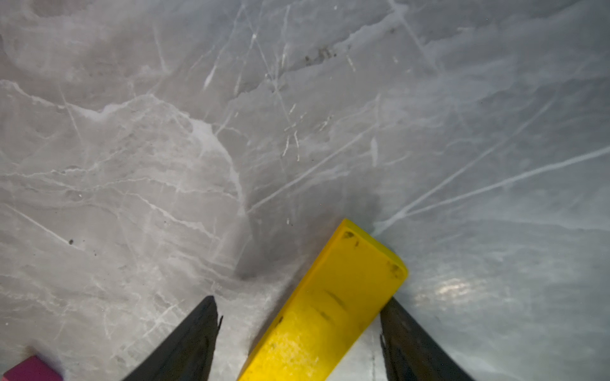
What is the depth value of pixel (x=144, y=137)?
About 12 centimeters.
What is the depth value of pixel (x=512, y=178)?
About 8 centimeters.
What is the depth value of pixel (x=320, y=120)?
About 10 centimeters.
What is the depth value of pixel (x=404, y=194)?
About 9 centimeters.
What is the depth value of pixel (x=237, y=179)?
About 11 centimeters.
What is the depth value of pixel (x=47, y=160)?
About 13 centimeters.
